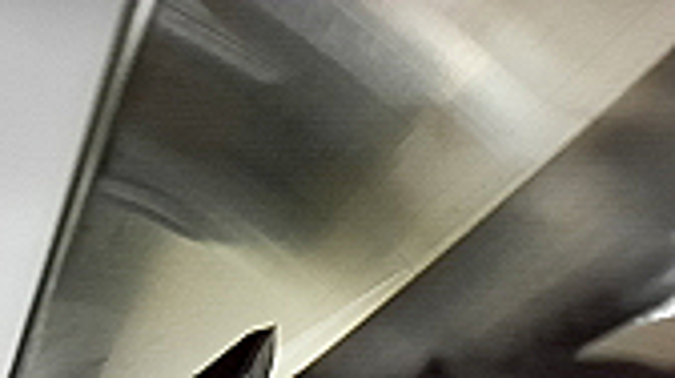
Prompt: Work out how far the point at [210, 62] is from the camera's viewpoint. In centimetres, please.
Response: 16.7

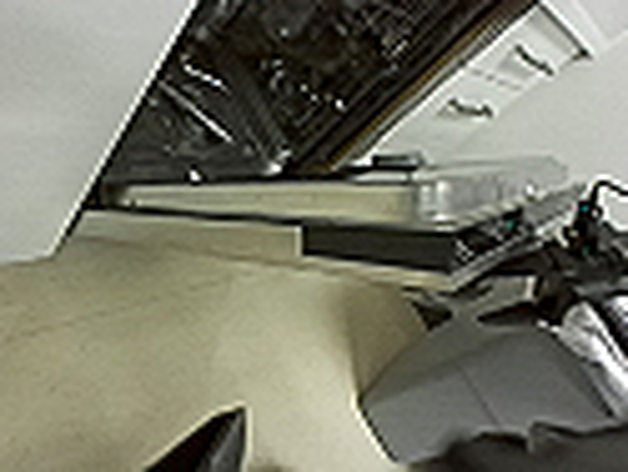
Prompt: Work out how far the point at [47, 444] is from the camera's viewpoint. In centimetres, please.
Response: 75.6

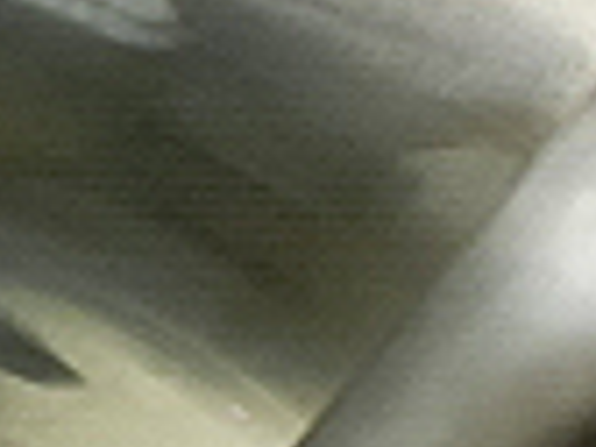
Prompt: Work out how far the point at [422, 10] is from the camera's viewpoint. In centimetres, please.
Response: 13.4

